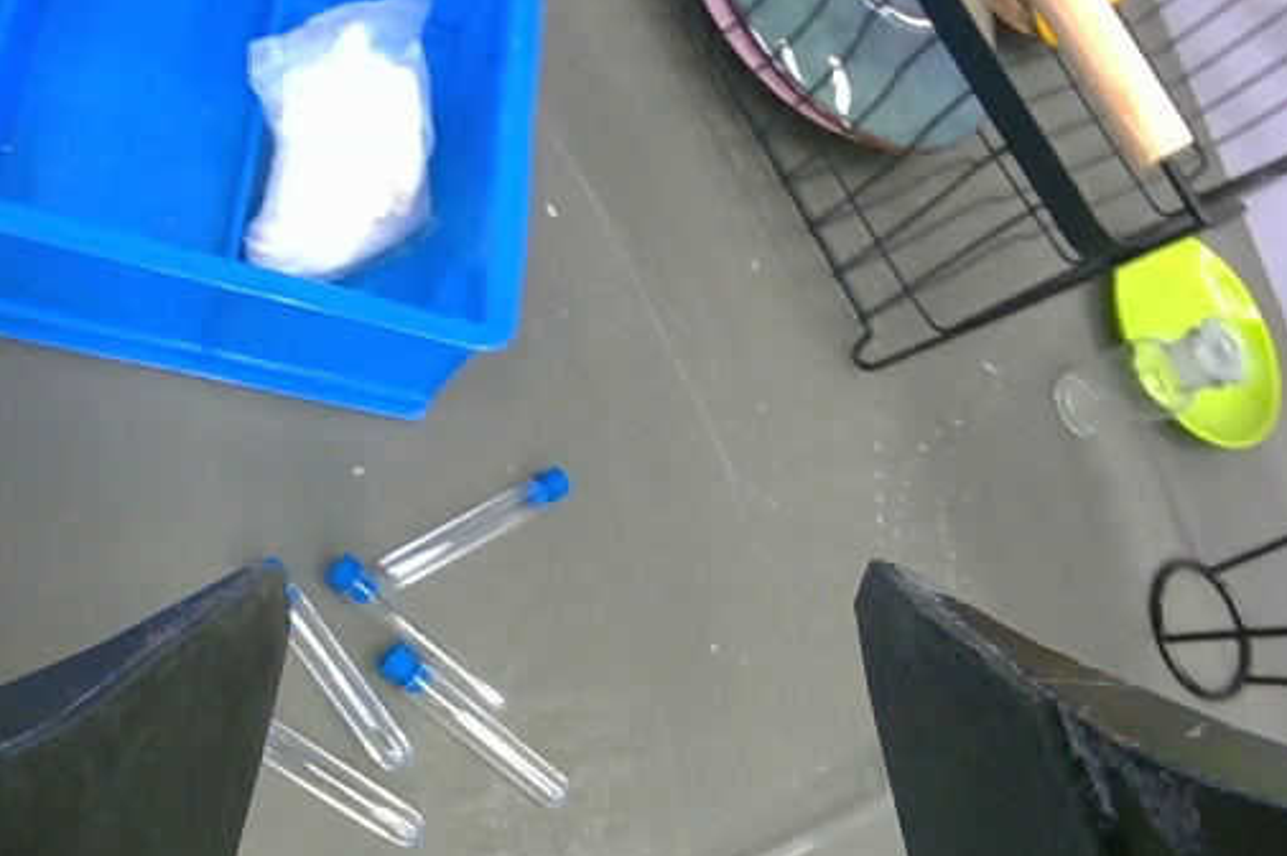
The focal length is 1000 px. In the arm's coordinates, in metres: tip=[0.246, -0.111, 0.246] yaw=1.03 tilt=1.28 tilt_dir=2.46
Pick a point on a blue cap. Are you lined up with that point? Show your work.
Blue cap: at (352, 577)
Spot straight below the gripper: (289, 738)
Offset right in the picture ≈ 0.015 m
Offset up in the picture ≈ 0.057 m
Picture right, in the arm's axes = (cos(yaw), sin(yaw)) = (cos(1.03), sin(1.03)) = (0.515, 0.857)
Picture up, in the arm's axes = (-sin(yaw), cos(yaw)) = (-0.857, 0.515)
Move = offset right · picture right + offset up · picture up = 0.015 · (0.515, 0.857) + 0.057 · (-0.857, 0.515) = (-0.041, 0.042) m
Goal = tip + move = (0.246, -0.111) + (-0.041, 0.042) = (0.205, -0.069) m
Distance to move = √((-0.041)² + 0.042²) = 0.059 m
Lined up (within 0.02 m)? 0.059 ≥ 0.02, so no
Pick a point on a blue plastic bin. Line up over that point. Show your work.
Blue plastic bin: at (1, 123)
Spot straight below the gripper: (289, 738)
Offset right in the picture ≈ -0.126 m
Offset up in the picture ≈ 0.198 m
Picture right, in the arm's axes = (cos(yaw), sin(yaw)) = (cos(1.03), sin(1.03)) = (0.515, 0.857)
Picture up, in the arm's axes = (-sin(yaw), cos(yaw)) = (-0.857, 0.515)
Move = offset right · picture right + offset up · picture up = -0.126 · (0.515, 0.857) + 0.198 · (-0.857, 0.515) = (-0.235, -0.006) m
Goal = tip + move = (0.246, -0.111) + (-0.235, -0.006) = (0.011, -0.117) m
Distance to move = √((-0.235)² + (-0.006)²) = 0.235 m
Lined up before the move (within 0.02 m)? 0.235 ≥ 0.02, so no
